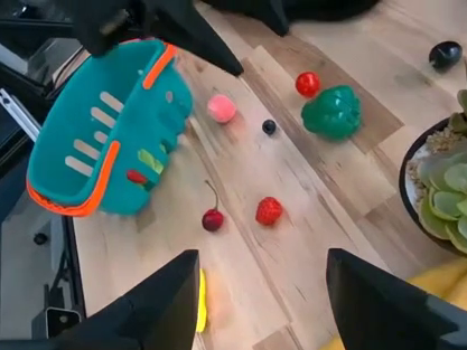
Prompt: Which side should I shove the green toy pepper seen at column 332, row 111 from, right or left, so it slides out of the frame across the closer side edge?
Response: Left

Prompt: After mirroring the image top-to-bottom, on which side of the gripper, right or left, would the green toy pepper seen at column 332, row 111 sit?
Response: Right

